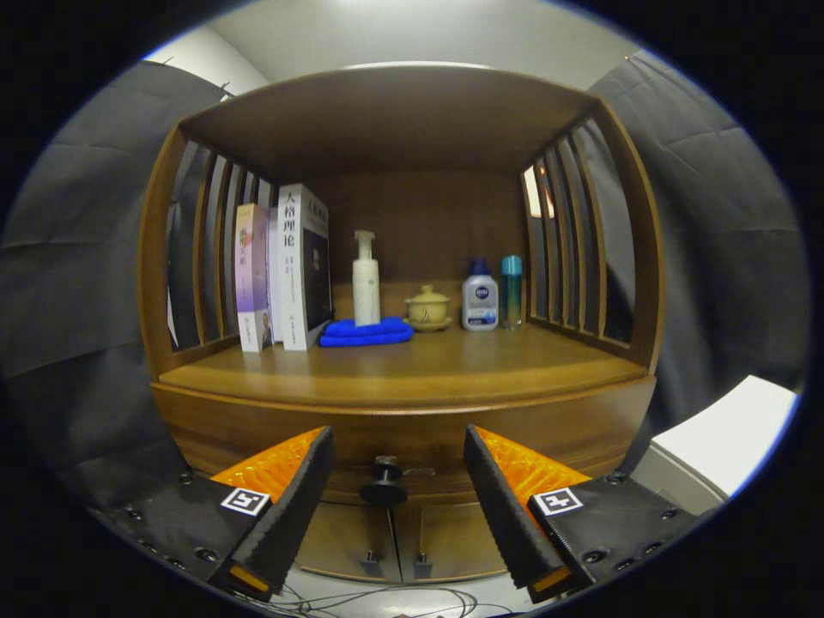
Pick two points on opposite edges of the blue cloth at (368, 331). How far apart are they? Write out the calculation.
Actual size ≈ 12.9 cm
Edges: (323, 335), (411, 328)
Size in pixels = sqrt((411 - 323)^2 + (335 - 328)^2) = 88 px
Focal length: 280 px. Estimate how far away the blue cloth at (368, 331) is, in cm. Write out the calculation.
Depth = focal length * actual size / size in pixels = 280 * 12.9 / 88 = 41.0 cm
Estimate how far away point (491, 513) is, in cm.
8.3
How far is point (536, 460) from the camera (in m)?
0.101
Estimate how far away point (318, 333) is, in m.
0.426
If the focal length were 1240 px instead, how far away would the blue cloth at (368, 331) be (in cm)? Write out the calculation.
Depth = focal length * actual size / size in pixels = 1240 * 12.9 / 88 = 181.8 cm
